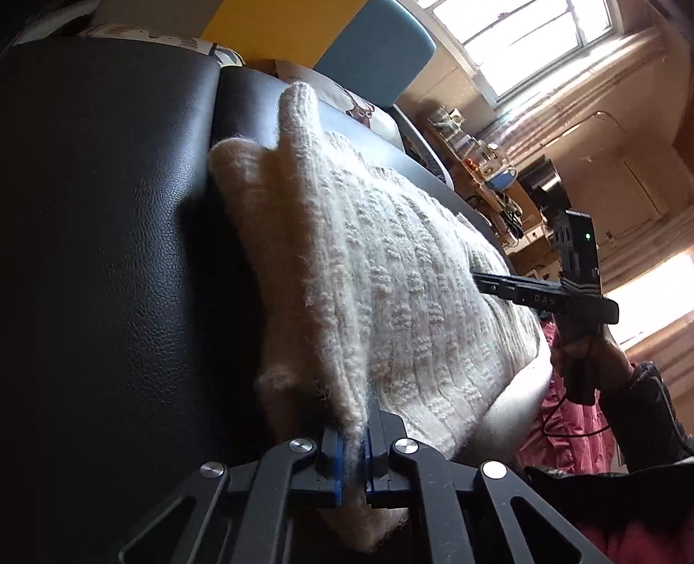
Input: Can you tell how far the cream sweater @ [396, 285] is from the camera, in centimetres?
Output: 16.3
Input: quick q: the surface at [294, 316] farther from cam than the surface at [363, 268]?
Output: No.
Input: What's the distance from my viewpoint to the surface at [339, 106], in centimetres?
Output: 71.4
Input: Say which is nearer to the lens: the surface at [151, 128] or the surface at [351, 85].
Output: surface at [151, 128]
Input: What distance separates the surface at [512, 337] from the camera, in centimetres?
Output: 27.7
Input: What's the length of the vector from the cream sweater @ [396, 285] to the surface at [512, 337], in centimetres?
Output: 20.4
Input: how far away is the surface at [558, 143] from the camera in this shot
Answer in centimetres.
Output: 170.2
